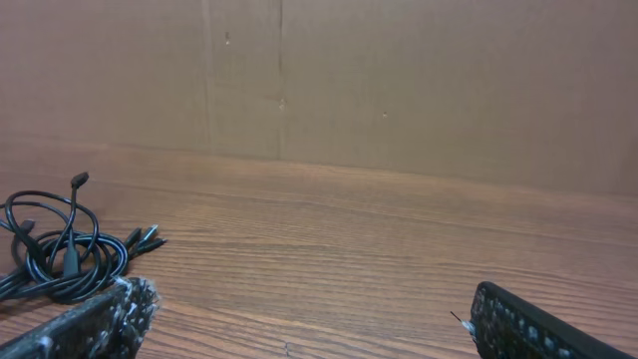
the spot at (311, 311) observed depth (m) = 0.32
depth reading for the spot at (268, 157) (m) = 0.66
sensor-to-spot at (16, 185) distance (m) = 0.52
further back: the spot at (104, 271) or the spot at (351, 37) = spot at (351, 37)
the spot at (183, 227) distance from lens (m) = 0.43
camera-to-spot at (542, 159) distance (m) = 0.58
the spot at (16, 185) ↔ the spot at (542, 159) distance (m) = 0.89
